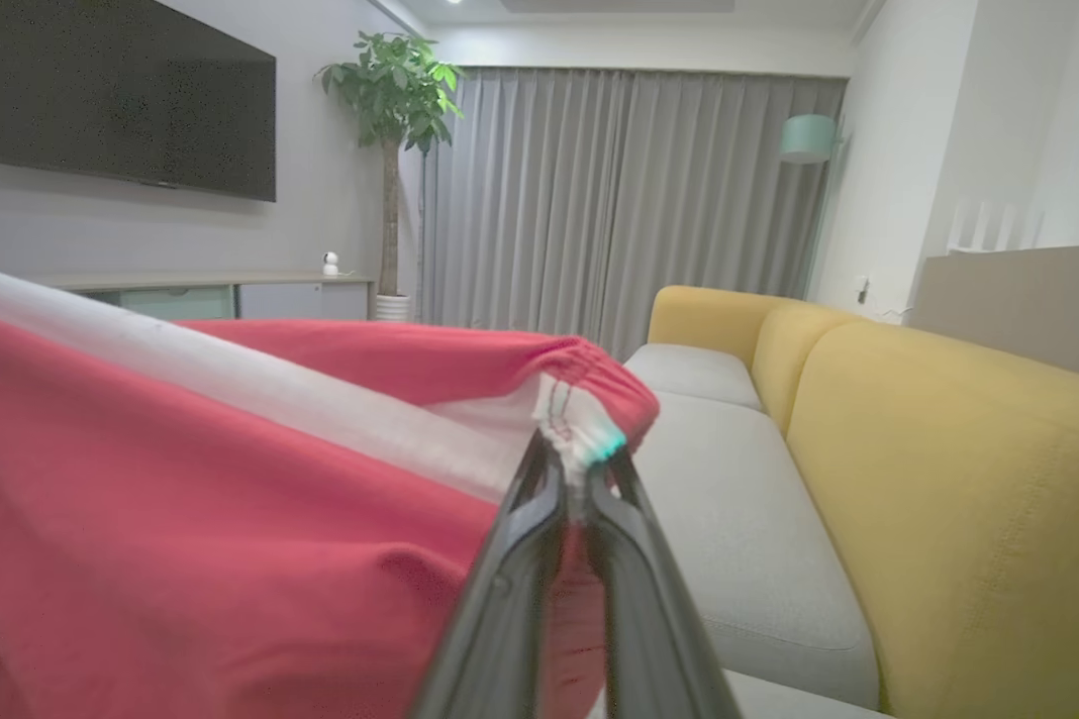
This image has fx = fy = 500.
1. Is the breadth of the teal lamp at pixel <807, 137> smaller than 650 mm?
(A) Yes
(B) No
A
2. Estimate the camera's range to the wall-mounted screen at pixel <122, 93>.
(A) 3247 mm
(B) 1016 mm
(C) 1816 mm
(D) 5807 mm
C
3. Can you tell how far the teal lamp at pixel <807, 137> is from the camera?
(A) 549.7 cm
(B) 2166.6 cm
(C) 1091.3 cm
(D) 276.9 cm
D
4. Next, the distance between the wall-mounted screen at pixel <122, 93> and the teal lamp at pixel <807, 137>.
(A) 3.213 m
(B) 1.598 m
A
